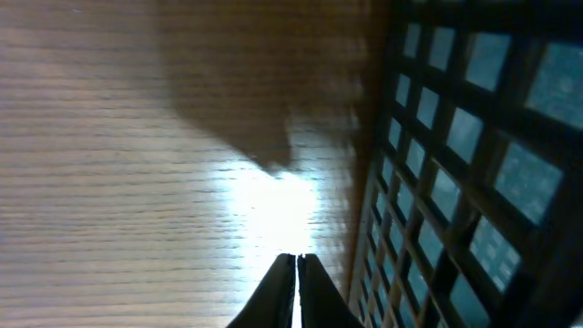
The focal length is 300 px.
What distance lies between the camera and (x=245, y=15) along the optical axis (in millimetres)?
88

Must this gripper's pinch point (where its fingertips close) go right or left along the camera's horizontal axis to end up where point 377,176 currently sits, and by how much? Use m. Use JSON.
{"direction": "right", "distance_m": 0.030}

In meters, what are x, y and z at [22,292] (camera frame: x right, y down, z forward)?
(-0.121, 0.057, 0.131)

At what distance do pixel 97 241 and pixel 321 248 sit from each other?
95mm

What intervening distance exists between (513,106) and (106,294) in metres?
0.167

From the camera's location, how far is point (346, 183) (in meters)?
0.118

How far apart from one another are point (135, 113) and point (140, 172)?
2.3 centimetres

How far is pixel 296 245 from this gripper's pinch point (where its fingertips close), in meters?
0.036

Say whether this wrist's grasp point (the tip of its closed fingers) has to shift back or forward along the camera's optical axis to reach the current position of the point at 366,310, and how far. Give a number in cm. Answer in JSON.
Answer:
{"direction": "forward", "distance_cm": 1.8}

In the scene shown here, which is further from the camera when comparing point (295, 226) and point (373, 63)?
point (295, 226)

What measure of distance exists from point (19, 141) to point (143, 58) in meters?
0.054

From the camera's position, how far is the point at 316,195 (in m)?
0.120

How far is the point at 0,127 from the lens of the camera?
3.81 inches

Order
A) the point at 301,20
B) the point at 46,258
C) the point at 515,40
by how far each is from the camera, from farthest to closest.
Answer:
the point at 46,258 > the point at 301,20 > the point at 515,40

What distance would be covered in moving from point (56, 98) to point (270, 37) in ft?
0.233

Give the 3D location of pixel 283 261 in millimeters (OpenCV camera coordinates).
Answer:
(-3, 28, 86)

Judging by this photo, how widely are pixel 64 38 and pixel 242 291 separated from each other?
0.397 feet

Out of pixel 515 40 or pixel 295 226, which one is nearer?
pixel 515 40

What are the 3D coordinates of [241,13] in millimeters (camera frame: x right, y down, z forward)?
(-15, -45, 87)

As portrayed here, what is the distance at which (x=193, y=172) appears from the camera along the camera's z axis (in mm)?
110

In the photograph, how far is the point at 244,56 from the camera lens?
3.66 inches

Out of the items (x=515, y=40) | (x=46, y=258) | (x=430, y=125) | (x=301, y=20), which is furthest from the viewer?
(x=46, y=258)

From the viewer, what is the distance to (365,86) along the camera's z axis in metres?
0.101

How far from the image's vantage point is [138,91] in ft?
0.313

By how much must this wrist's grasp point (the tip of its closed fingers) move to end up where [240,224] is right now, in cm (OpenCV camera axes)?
(-2.1, -0.9, 2.8)

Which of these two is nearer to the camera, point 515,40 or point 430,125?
point 515,40

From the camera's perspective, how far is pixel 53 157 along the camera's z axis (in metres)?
0.103
